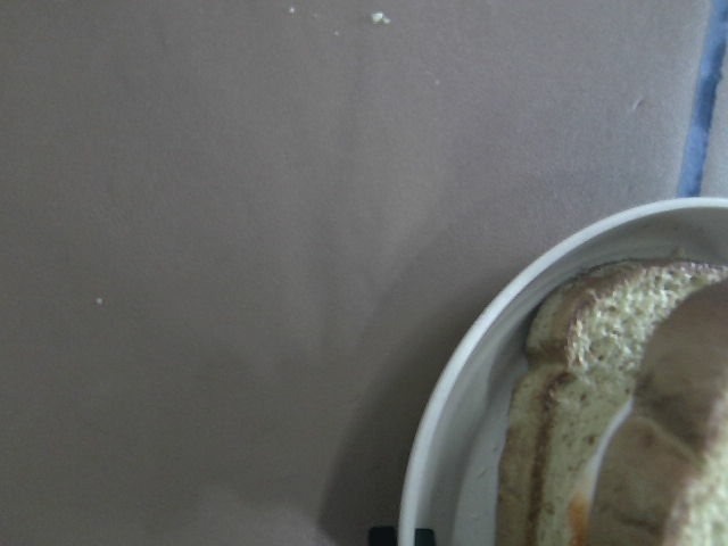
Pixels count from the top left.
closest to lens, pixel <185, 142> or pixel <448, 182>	pixel <185, 142>
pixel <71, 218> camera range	13.3 centimeters
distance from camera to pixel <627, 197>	18.0 centimeters
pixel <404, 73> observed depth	15.5 centimeters
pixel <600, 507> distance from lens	12.2 centimeters
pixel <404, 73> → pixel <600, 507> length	12.5 centimeters
